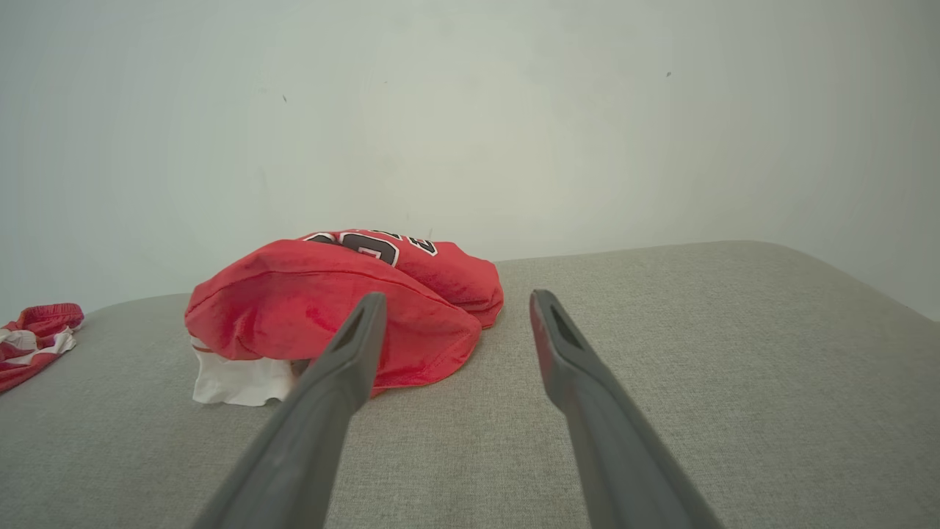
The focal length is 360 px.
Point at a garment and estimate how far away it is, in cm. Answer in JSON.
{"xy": [269, 309], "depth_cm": 23.2}
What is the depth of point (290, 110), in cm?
57.0
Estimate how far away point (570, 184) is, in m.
0.588
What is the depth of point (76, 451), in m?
0.262
